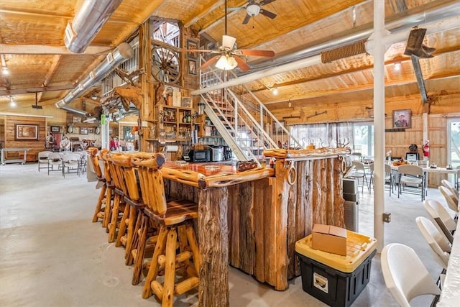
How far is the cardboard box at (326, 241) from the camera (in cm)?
202.0
